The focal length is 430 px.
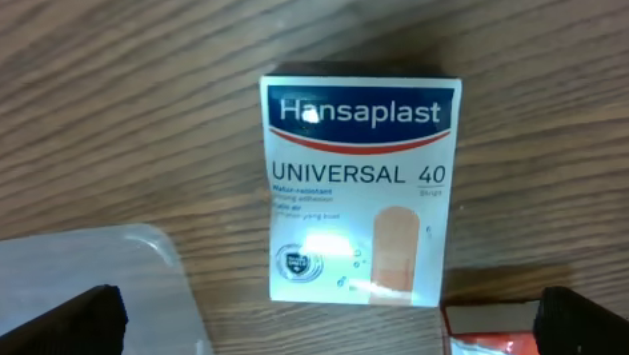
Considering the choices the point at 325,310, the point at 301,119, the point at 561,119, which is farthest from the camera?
the point at 325,310

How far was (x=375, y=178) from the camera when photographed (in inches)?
7.00

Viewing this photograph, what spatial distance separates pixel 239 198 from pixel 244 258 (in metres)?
0.04

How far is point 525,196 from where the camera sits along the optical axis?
0.700 feet

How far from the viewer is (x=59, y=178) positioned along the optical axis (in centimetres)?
24.3

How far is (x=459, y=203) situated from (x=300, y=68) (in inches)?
4.10

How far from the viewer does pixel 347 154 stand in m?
0.17

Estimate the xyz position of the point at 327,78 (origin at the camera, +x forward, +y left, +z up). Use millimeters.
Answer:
(168, -5, 39)

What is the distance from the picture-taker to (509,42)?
187 millimetres

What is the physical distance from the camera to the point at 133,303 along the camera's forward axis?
0.874 feet

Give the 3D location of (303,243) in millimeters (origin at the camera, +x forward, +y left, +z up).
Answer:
(192, 5, -29)

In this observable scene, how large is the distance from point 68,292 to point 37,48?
0.15 meters

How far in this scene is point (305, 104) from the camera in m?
0.17

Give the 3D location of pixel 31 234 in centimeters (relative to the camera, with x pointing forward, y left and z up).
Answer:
(26.0, 16.7, -3.3)

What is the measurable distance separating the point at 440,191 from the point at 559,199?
0.08 metres

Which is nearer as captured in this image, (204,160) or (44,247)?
(204,160)

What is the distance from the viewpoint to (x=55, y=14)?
8.22 inches

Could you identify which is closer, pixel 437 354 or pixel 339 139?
pixel 339 139

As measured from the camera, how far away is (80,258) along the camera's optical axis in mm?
260

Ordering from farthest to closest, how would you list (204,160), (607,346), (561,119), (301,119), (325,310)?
(325,310) > (204,160) > (561,119) > (301,119) > (607,346)

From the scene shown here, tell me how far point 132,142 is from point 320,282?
0.12 m

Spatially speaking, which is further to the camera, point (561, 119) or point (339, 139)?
point (561, 119)

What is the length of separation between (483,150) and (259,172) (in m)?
0.11
